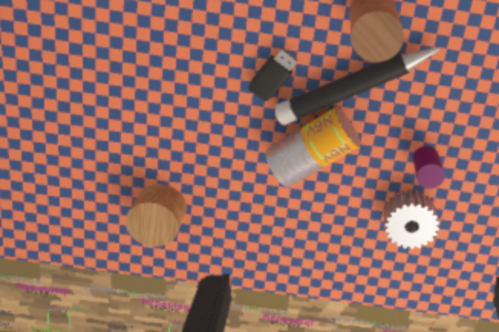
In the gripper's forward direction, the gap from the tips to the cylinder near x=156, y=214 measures 27.8 centimeters.
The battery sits 29.7 centimeters from the gripper's fingertips.
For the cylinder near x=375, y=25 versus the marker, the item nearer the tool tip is the cylinder.
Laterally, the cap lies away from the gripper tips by 5.7 centimeters right.
